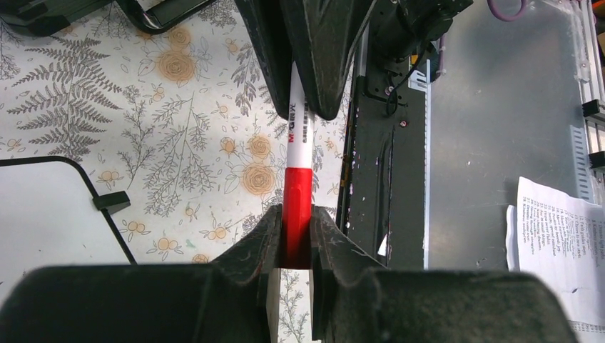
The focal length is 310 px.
Length of the straight line joining point column 537, row 197 and point column 272, row 93? [mm] No need to be exact. Spell it out.
five hundred seventy-eight millimetres
How far back from the lens is point column 202, row 304? [mm] No need to be exact. Spell it out.
thirty-seven millimetres
Find the depth of point column 467, row 209. [mm] No need to be exact. Spell it out.
four hundred seventy-two millimetres
Taking depth into account, what's the distance between point column 112, row 158 and point column 192, row 80? [mm] No need to be exact. Spell it out.
one hundred thirty-two millimetres
Can you tell how far point column 112, row 158 is from the camera? [mm] No need to be exact. Spell it out.
three hundred thirty-two millimetres
Now find how far point column 202, row 304 is from point column 467, row 209. [mm] No need to be exact. Spell it out.
five hundred eleven millimetres
does point column 192, row 80 exceed 200 millimetres in distance from the camera
yes
Point column 298, row 143 vs point column 537, row 197: is the first one farther from the camera?
no
